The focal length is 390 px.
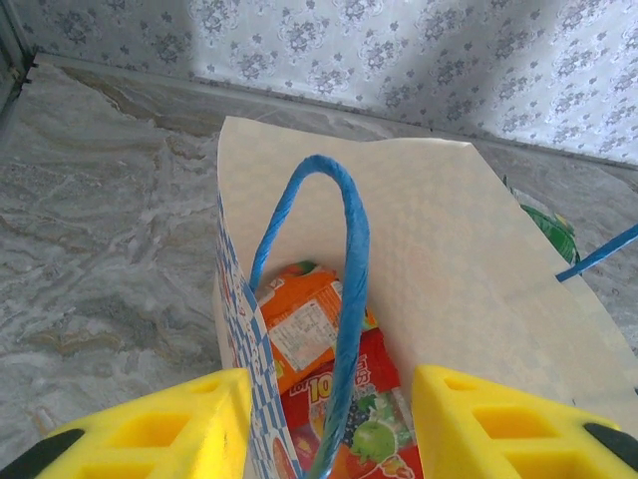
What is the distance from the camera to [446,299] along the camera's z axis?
0.318m

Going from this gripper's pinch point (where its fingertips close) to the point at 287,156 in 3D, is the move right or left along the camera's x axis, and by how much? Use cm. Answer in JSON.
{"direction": "left", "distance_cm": 2.3}

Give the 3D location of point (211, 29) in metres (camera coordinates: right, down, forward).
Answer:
(-0.149, -0.279, 0.514)

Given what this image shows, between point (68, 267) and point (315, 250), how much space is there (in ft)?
0.856

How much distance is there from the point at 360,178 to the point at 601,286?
0.560 meters

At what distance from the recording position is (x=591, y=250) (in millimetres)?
652

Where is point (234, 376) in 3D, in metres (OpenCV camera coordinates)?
(-0.019, 0.029, 0.083)

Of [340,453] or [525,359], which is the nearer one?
[525,359]

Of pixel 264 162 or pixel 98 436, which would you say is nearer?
pixel 98 436

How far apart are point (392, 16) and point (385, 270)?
0.349 m

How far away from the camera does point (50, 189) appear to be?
0.438 meters

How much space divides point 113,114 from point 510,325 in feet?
1.697

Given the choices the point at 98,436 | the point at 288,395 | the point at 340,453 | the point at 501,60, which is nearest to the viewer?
the point at 98,436

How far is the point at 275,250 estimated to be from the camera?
0.375 meters

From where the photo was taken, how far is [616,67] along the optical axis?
59.4 cm

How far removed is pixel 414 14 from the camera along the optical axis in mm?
507

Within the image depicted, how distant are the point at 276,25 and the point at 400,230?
13.86 inches

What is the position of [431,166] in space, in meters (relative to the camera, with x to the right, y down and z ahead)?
(0.073, -0.050, 0.265)

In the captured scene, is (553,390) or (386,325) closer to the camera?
(553,390)

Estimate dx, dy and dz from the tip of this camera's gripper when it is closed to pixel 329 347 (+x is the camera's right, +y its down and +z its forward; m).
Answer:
(0.004, 0.071, 0.294)

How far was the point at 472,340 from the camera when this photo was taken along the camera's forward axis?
30.9 cm

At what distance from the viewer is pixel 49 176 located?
0.444 m

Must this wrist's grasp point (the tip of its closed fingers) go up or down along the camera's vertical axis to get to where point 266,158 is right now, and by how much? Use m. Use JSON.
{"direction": "up", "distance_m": 0.083}

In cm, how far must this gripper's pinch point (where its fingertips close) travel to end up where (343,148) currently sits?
16.5

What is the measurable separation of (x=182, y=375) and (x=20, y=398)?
138 millimetres

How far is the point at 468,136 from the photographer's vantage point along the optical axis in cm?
70.7

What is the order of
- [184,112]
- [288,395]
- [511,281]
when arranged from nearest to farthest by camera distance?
1. [511,281]
2. [288,395]
3. [184,112]
